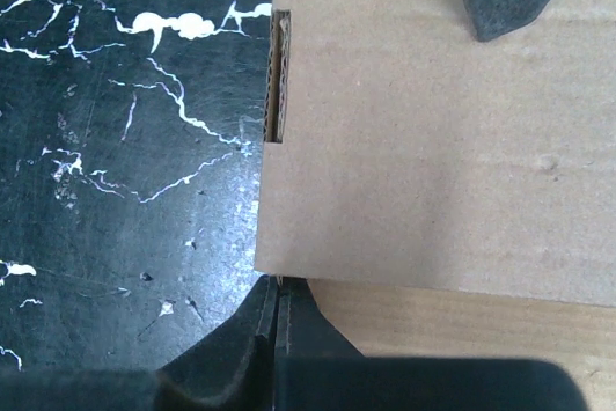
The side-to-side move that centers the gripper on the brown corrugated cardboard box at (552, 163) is 6 cm to the right.
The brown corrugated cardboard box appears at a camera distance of 11 cm.
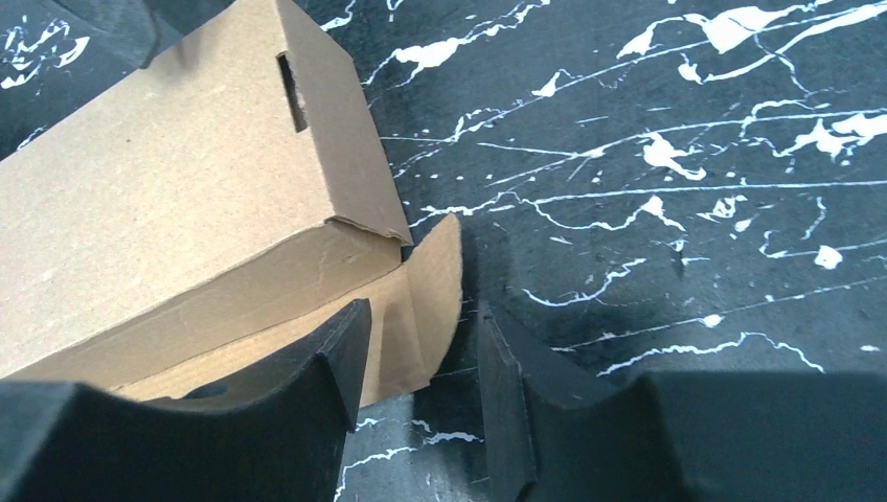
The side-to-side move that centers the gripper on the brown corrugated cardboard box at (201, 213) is 7 cm to the left.
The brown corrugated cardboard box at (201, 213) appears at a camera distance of 14 cm.
